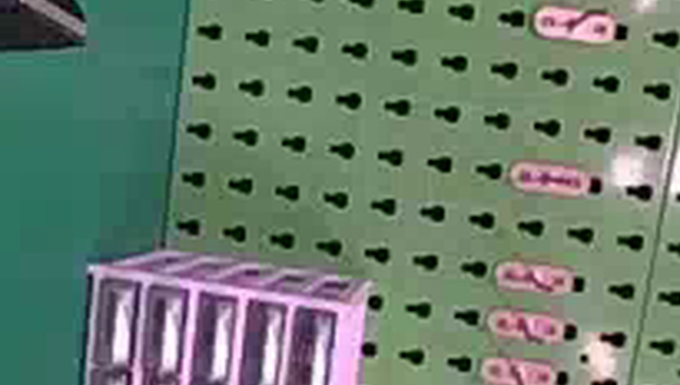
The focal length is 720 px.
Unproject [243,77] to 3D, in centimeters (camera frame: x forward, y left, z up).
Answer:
(74.0, 9.4, 11.3)

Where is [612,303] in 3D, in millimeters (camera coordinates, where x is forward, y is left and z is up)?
(685, -271, -110)

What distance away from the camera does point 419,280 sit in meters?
0.717

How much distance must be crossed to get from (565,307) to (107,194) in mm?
440

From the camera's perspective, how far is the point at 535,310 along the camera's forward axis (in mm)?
698

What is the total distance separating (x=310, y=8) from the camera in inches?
28.65

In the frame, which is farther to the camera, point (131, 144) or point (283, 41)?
point (283, 41)

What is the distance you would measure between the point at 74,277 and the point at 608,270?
48.7 cm

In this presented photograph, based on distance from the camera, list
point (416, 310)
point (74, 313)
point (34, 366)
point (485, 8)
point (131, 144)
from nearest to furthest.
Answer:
point (34, 366) → point (74, 313) → point (131, 144) → point (485, 8) → point (416, 310)

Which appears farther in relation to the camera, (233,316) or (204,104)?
(204,104)

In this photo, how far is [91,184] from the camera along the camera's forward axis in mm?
595

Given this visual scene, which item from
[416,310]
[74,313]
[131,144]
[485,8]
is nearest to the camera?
[74,313]

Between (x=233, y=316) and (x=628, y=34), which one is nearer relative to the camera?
(x=233, y=316)

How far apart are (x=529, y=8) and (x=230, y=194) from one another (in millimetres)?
347

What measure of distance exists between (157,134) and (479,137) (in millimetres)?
310

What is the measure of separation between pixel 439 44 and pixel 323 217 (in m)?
0.205

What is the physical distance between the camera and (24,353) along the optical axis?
20.73 inches

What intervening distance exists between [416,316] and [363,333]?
57 mm

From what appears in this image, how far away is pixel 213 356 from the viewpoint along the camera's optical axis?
0.592 meters

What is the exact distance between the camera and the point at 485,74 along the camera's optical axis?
702 millimetres

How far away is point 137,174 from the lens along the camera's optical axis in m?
0.680

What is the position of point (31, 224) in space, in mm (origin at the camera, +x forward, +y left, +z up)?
(519, 214, -23)

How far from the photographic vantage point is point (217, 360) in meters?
0.589
